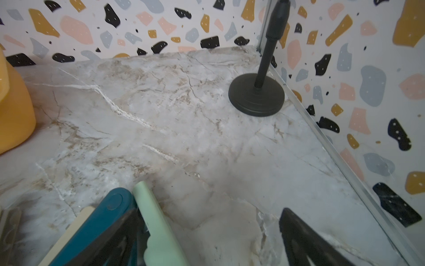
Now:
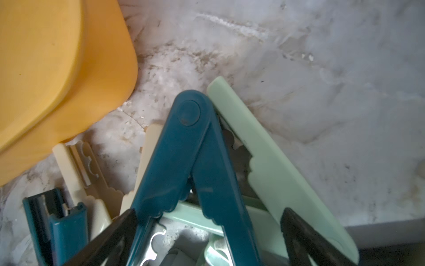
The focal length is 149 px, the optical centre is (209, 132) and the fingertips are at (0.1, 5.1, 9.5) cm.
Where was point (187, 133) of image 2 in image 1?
[108, 215]
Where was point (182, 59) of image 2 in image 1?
[126, 167]
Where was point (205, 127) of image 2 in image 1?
[121, 212]
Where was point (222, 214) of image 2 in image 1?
out of view
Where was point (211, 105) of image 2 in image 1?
[132, 198]
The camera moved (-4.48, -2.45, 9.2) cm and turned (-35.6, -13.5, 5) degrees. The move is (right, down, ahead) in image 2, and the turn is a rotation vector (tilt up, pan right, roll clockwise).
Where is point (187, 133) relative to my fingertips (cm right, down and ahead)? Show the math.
Same point in image 1: (108, 215)
Lens distortion: small, but non-square pixels can throw off triangulation
Estimated depth ~ 9.7 cm
Right of the camera = (x - centre x) * depth / focal length = (187 - 209) * 9.7 / 149 = -1.4 cm
Down from the camera = (y - centre y) * depth / focal length = (133 - 132) * 9.7 / 149 = 0.1 cm
From the fingertips = (right, down, depth) - fingertips = (-1.4, 0.1, 9.7) - (0.1, 5.1, 9.5) = (-1.5, -5.0, 0.2) cm
Would the fingertips close on that exact spot? no
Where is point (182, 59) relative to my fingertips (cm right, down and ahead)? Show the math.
Same point in image 1: (126, 167)
Lens distortion: small, but non-square pixels can throw off triangulation
Estimated depth ~ 14.3 cm
Right of the camera ~ -2.6 cm
Down from the camera ~ -6.5 cm
From the fingertips = (right, down, depth) - fingertips = (-2.6, -6.5, 14.3) - (0.1, 5.1, 9.5) = (-2.7, -11.6, 4.8) cm
Would the fingertips close on that exact spot? no
